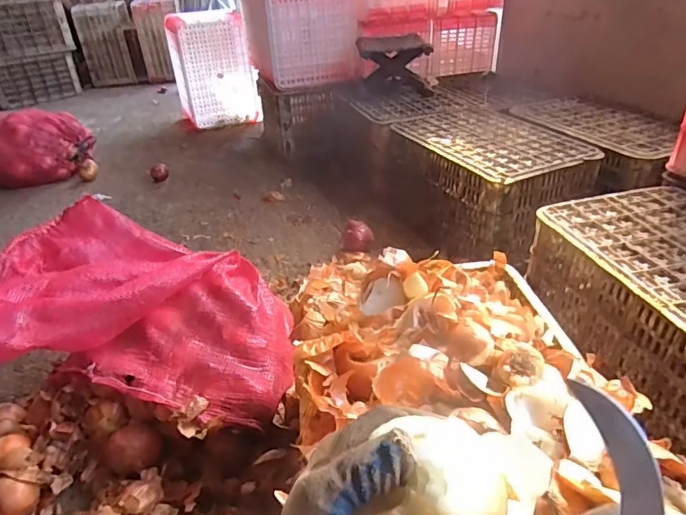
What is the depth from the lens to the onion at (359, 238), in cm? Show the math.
Edge pixels: (357, 219), (357, 252)
Physical size across the view ≈ 9.7 cm
Size in pixels = 252 − 219 = 33 px
Focal length ≈ 480 px
Distance = focal length × physical size ÷ size in pixels = 480 × 9.7 ÷ 33 = 141.1 cm
